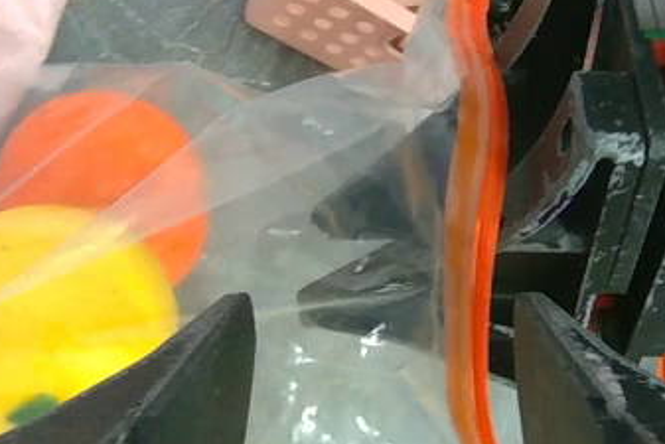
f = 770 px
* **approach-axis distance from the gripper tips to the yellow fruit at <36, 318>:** 0.03 meters.
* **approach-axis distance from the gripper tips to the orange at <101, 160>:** 0.11 meters.
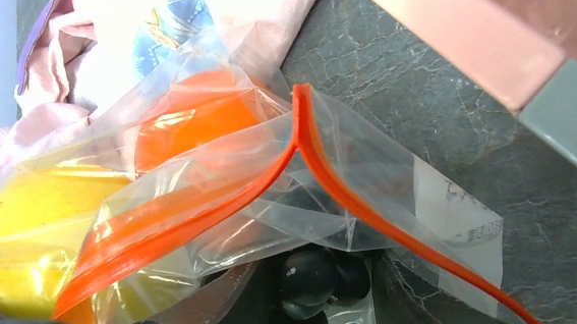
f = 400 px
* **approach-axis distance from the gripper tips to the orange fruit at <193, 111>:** 0.06 meters.
